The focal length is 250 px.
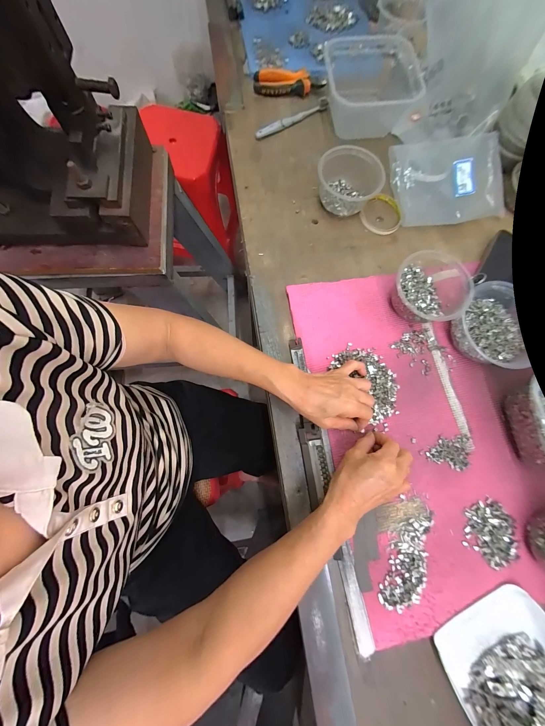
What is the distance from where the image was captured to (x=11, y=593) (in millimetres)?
155

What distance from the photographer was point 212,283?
114.1 cm

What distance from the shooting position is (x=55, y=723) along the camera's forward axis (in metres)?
0.174

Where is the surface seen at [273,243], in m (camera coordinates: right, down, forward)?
(0.002, -0.220, 0.458)

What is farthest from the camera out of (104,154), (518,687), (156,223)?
(156,223)

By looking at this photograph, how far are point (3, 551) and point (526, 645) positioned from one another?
0.584 metres

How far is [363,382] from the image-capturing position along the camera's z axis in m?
0.364

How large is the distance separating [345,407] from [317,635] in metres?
0.299

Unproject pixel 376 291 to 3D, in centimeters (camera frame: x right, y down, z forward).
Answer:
(18.3, -12.6, 43.9)

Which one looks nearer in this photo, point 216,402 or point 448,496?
point 448,496

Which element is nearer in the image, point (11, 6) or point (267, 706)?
point (11, 6)

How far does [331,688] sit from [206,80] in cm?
193.0

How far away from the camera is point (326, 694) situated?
0.312 metres

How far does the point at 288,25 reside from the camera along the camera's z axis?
0.568m

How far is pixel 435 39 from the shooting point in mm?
496

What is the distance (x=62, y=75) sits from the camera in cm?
30.9

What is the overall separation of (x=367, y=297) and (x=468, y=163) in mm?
333

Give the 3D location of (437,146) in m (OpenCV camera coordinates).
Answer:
(0.318, -0.418, 0.482)

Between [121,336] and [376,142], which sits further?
[376,142]

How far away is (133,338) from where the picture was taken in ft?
1.023

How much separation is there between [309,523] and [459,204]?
0.615 metres

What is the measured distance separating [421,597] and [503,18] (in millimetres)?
896

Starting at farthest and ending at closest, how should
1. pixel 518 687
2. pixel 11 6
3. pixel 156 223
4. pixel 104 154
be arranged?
pixel 156 223 → pixel 104 154 → pixel 518 687 → pixel 11 6
